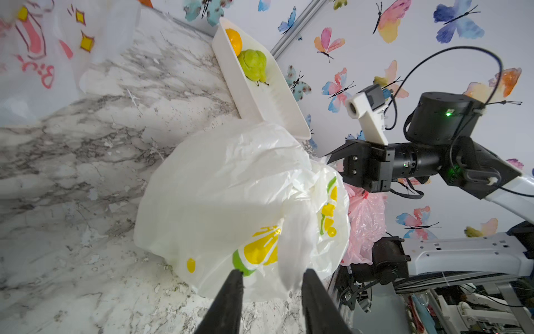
<question>Would the hand remain short of the bag at pixel [58, 36] following a 40 cm forward move along its axis? (Y/N)</question>
<answer>N.</answer>
<question>Find how much the bag at pixel [58, 36] is above or below the end effector axis, per the wrist camera. Answer in cm. Answer in a sentence.</question>
<answer>It's 11.6 cm up.</answer>
<question>left or right to line up w/ the bag at pixel [58, 36]? Tell me briefly.</question>
<answer>Should be left.</answer>
